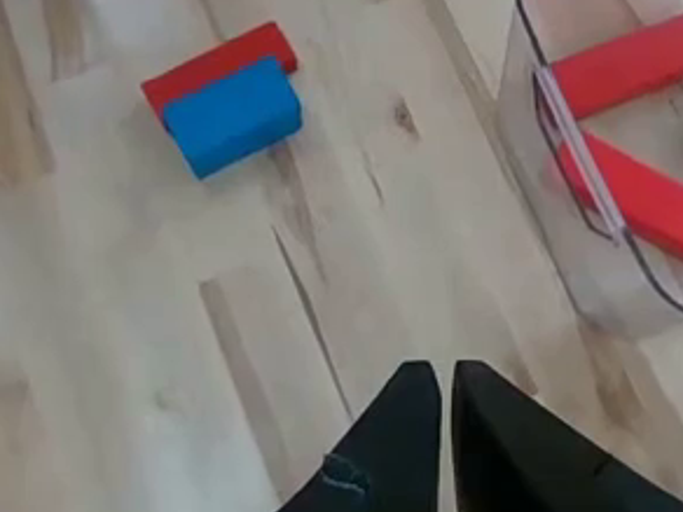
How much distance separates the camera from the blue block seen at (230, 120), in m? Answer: 0.358 m
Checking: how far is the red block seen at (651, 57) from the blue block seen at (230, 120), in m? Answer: 0.215 m
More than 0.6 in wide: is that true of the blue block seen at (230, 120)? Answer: Yes
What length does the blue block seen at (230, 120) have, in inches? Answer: 2.3 in
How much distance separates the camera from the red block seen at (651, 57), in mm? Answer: 389 mm
